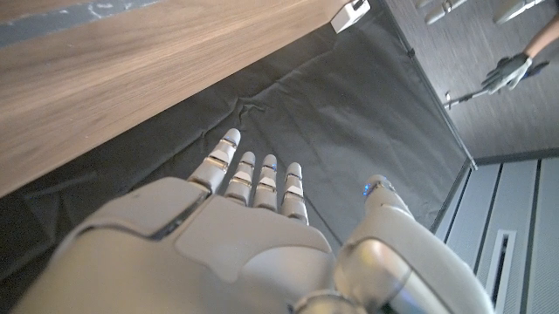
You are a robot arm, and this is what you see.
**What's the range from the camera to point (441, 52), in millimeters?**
1562 millimeters

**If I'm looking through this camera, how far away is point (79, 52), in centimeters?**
18.2 centimeters

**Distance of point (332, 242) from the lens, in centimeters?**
55.8 centimeters

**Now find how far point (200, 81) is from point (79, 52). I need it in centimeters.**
23.2 centimeters

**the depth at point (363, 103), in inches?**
27.0 inches

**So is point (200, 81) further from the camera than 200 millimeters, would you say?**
Yes

